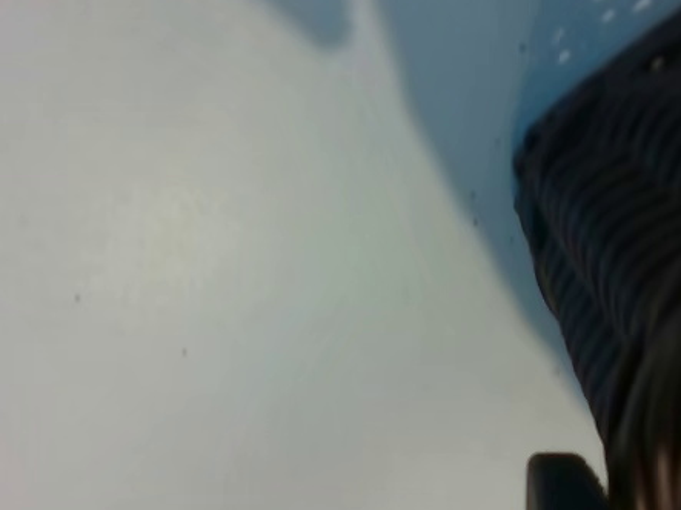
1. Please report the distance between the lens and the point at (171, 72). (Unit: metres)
0.113 m
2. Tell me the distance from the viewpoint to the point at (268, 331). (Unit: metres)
0.142 m
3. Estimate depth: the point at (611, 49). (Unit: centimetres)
13.1 cm
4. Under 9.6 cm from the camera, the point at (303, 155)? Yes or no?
no
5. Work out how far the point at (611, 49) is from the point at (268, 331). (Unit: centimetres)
7.6 cm
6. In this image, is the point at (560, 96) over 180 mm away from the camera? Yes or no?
no
